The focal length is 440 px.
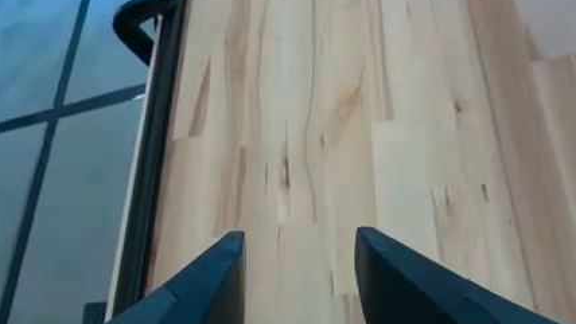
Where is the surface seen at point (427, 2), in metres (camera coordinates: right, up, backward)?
(0.132, 0.153, -0.428)

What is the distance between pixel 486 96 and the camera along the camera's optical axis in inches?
14.50

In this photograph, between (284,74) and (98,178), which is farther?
(98,178)

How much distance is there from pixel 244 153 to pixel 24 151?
1.96 metres

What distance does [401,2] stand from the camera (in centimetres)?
44.0

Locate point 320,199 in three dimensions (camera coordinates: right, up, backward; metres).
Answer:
(0.028, -0.033, -0.385)

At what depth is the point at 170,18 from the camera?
551 mm

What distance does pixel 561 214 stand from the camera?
0.31 meters

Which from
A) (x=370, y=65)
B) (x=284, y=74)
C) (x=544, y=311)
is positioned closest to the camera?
(x=544, y=311)

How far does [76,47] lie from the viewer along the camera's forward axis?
2163mm

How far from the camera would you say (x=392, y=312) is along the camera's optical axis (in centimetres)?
8.4

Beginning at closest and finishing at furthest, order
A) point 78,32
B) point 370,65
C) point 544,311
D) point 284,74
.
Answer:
point 544,311 → point 370,65 → point 284,74 → point 78,32

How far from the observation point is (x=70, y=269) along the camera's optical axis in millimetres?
1576

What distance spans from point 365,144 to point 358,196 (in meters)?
0.05

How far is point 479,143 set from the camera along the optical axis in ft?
1.16

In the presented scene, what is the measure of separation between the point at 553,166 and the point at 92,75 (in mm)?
2061

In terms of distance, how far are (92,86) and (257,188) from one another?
1833mm

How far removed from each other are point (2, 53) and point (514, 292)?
2.92 meters

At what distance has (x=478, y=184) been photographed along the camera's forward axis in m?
0.34

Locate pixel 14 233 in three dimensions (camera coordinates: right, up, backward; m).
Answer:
(-1.180, -0.306, -1.781)

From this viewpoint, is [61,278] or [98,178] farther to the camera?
[98,178]

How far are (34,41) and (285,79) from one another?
8.027 ft

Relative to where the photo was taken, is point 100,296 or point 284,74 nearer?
point 284,74
